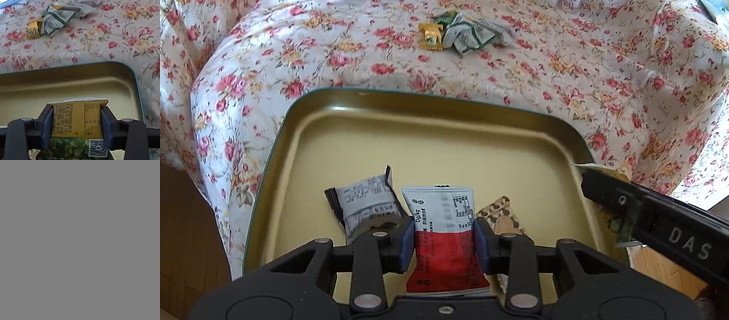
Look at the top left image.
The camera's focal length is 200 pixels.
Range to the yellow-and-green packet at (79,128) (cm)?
I'd estimate 12.0 centimeters.
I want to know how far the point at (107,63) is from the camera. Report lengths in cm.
Close to 28.9 centimeters.
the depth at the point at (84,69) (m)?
The point at (84,69) sits about 0.299 meters away.
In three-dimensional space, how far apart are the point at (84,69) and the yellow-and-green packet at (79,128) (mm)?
I'd say 185 millimeters.
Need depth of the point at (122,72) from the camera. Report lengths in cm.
About 28.5 centimeters.
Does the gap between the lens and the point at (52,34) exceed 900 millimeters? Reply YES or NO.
NO.
